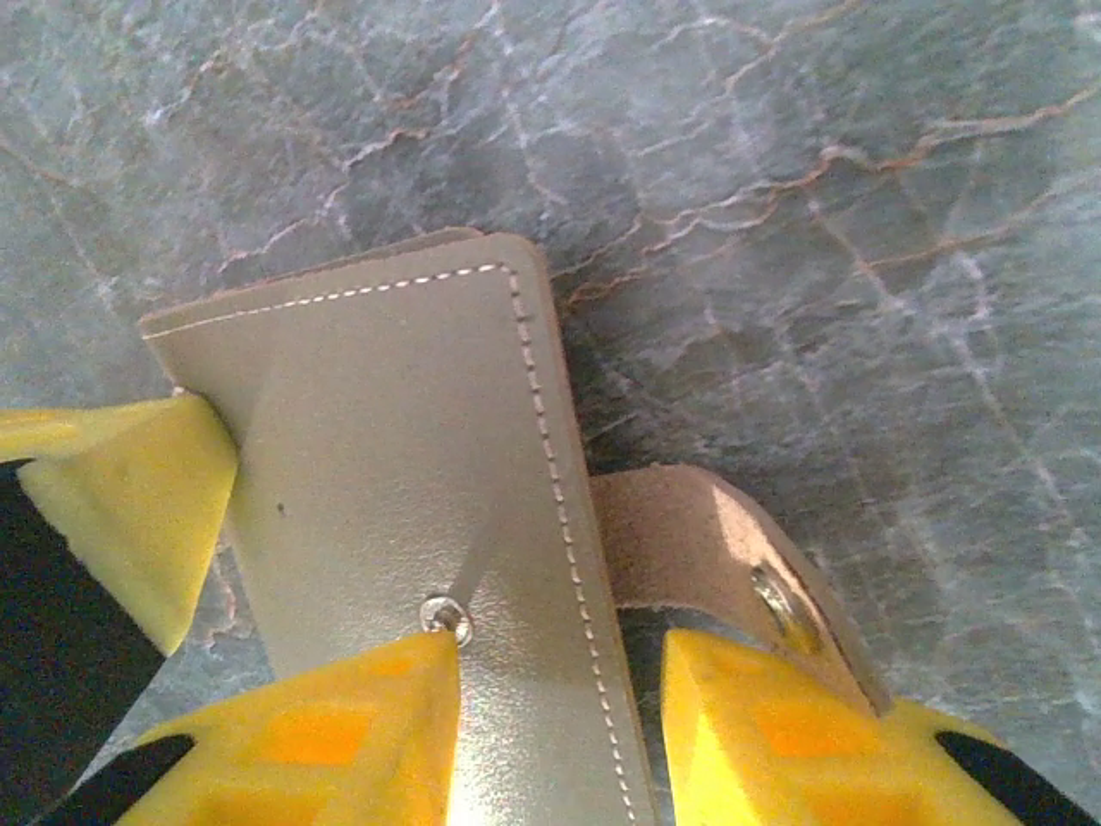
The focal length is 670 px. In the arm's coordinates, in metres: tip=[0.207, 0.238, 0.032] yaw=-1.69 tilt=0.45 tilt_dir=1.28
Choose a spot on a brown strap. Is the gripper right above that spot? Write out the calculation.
Brown strap: pixel (714, 544)
Spot straight below the gripper: (560, 660)
Error right in the image ≈ 0.018 m
Error up in the image ≈ 0.019 m
Image right, in the arm's axes = (cos(yaw), sin(yaw)) = (cos(-1.69), sin(-1.69)) = (-0.119, -0.993)
Image up, in the arm's axes = (-sin(yaw), cos(yaw)) = (0.993, -0.119)
Move = error right × image right + error up × image up = 0.018 × (-0.119, -0.993) + 0.019 × (0.993, -0.119) = (0.017, -0.020) m
New position = tip + move = (0.207, 0.238) + (0.017, -0.020) = (0.224, 0.218) m
Distance to move = √(0.017² + (-0.020)²) = 0.026 m
Lined up (within 0.02 m)? 0.026 ≥ 0.02, so no
